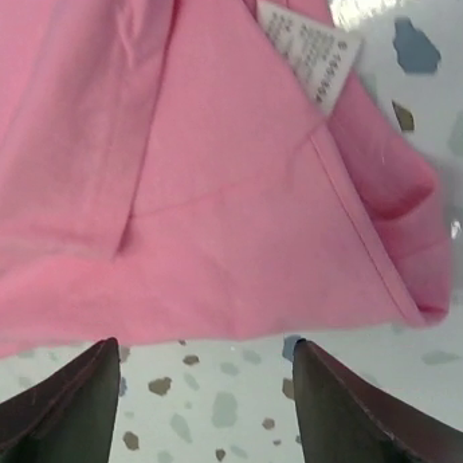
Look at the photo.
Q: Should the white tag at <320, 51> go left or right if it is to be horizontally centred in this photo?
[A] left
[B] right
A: [A] left
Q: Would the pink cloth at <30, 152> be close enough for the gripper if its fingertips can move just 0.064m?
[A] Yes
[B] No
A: [B] No
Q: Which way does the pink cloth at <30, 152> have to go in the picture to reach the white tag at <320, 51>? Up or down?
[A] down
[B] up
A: [B] up
